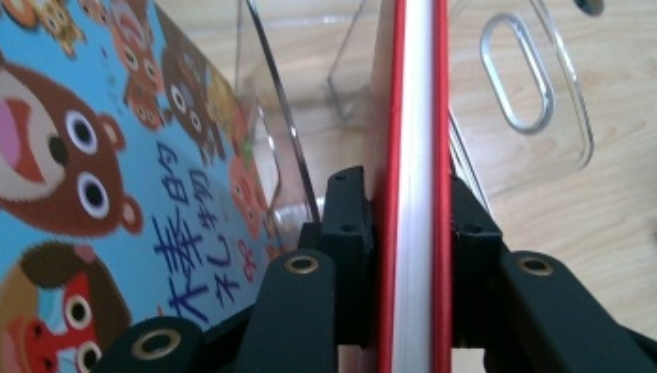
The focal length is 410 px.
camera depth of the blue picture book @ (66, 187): 4.1 inches.
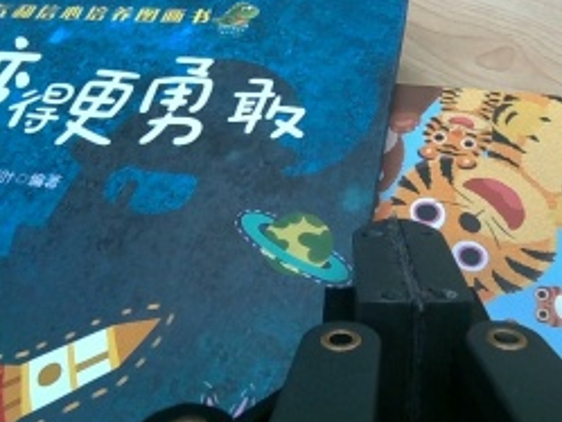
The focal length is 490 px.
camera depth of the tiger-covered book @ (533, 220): 4.5 inches.
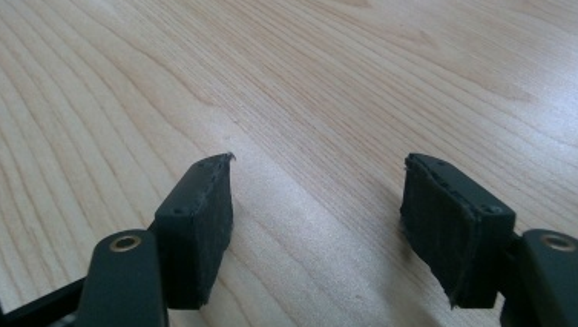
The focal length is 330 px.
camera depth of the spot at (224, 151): 4.8 inches.
